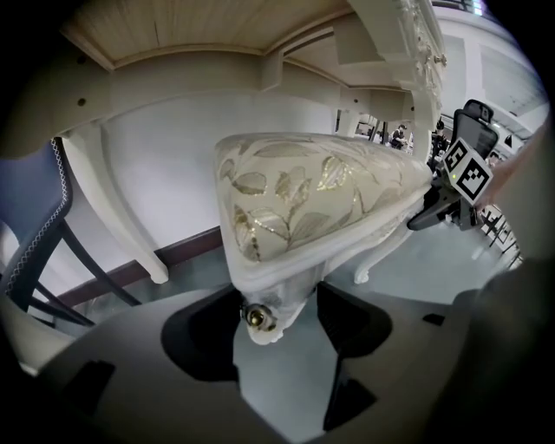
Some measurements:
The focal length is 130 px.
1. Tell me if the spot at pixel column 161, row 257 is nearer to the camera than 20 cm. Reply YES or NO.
NO
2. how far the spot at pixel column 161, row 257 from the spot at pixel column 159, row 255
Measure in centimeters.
1.8 cm
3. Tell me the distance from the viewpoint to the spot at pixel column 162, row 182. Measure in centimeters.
34.3 cm
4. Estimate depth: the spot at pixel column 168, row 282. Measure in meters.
0.437 m
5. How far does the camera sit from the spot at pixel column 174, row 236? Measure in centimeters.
45.9 cm
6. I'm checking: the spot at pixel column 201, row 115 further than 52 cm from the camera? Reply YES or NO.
NO
